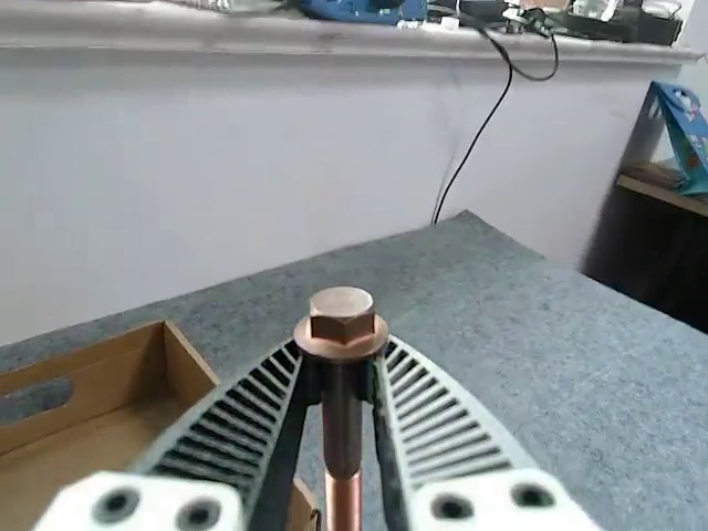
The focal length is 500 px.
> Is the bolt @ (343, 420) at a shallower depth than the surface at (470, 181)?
yes
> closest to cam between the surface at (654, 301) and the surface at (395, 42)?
the surface at (395, 42)
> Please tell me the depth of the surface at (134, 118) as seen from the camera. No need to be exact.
0.39 m
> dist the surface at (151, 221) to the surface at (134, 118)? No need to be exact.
0.09 m
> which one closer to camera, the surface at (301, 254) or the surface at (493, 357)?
the surface at (493, 357)
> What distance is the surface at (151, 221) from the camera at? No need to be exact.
0.44 m
